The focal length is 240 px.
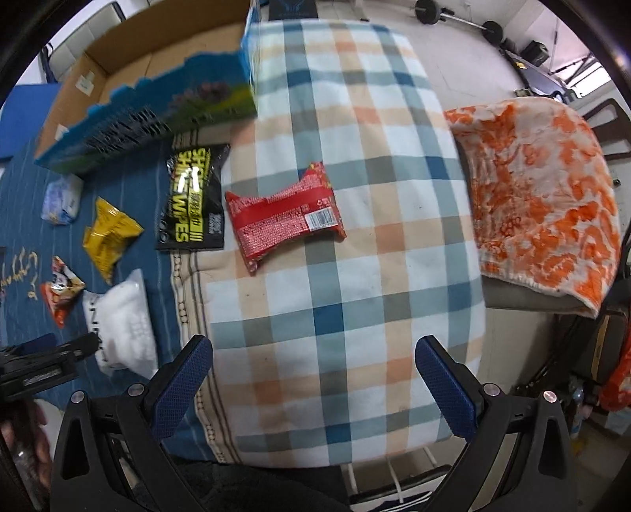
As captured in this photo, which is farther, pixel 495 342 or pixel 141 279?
pixel 495 342

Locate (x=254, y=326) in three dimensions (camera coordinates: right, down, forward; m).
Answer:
(-0.061, 0.061, 0.242)

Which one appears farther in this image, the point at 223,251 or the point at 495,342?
the point at 495,342

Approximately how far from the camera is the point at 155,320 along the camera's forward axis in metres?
0.24

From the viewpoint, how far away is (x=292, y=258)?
9.59 inches

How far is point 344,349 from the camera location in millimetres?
244

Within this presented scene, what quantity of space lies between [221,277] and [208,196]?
0.09 m

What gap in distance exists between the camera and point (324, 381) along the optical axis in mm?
243

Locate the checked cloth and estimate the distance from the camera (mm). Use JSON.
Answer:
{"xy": [355, 295], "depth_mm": 244}

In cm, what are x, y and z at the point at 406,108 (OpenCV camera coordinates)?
(11.7, -20.1, 24.2)

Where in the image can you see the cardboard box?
(130, 91)

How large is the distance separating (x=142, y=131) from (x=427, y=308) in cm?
39.6

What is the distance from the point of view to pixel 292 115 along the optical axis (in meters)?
0.24

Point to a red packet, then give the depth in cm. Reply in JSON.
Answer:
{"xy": [284, 212], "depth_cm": 21.9}

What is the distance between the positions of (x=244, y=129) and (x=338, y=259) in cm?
18.6

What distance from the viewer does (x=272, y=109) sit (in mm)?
241

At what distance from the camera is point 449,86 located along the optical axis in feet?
3.33

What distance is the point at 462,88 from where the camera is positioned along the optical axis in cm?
102.0

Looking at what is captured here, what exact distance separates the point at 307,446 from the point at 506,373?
136.6cm

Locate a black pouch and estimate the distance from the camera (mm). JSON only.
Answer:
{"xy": [195, 199], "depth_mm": 225}
